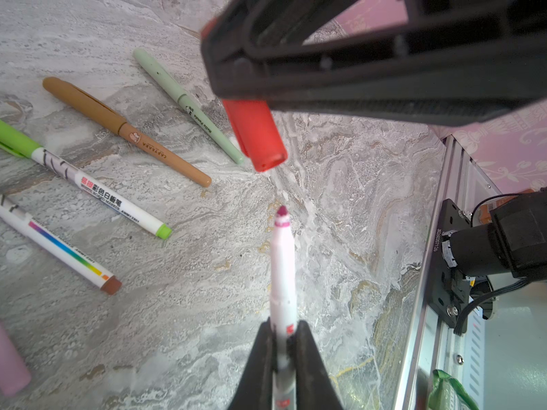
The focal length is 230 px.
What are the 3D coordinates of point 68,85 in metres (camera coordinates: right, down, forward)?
(-0.159, -0.087, 0.186)

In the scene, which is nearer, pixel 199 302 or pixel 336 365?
pixel 199 302

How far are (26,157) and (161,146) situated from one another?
3.32 inches

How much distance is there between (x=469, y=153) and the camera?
52.2 cm

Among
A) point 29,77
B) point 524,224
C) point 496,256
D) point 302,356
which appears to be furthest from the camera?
point 496,256

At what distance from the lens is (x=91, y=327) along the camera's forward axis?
0.503ft

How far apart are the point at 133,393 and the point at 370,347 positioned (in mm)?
205

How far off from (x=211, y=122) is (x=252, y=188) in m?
0.074

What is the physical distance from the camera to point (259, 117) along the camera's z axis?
6.5 cm

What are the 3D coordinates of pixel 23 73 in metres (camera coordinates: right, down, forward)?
(-0.192, -0.095, 0.187)

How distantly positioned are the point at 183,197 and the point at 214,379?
13.4 cm

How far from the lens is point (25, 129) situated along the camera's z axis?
0.175m

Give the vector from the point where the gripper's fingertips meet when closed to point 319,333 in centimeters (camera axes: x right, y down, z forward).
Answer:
(3.8, 6.3, 11.9)

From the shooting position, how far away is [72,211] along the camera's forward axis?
17.0 cm

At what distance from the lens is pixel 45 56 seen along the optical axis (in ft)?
0.650

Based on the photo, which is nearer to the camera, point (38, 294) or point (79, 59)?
point (38, 294)

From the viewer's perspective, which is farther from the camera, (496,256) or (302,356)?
(496,256)

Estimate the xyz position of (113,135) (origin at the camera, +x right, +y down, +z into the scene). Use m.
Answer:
(-0.133, -0.054, 0.199)

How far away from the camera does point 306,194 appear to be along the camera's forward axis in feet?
0.874

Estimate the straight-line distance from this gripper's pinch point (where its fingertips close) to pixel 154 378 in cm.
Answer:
11.8

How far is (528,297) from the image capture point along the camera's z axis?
1.339 ft

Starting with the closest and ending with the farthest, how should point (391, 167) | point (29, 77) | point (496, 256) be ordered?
point (29, 77)
point (496, 256)
point (391, 167)

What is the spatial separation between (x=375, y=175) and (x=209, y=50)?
1.058 ft

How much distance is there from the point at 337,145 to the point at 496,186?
1.641 ft

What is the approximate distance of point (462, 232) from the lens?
31.9 cm

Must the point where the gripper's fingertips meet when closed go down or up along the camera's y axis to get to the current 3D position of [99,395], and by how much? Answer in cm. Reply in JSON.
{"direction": "down", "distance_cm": 5.8}

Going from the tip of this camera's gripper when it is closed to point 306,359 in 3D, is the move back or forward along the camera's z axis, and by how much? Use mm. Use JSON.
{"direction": "back", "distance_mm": 24}
